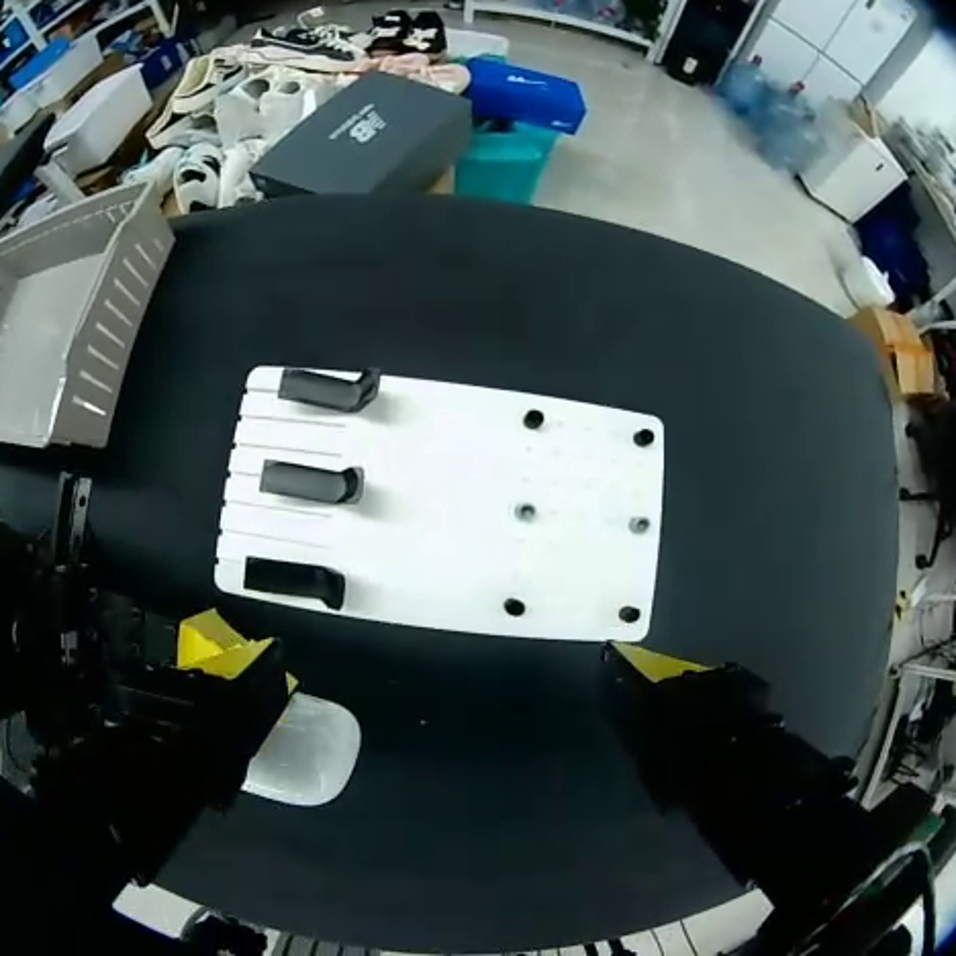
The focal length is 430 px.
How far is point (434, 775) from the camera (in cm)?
25.5
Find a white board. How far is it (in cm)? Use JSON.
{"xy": [483, 511], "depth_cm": 27.0}
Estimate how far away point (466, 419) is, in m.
0.277
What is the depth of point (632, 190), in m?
1.211
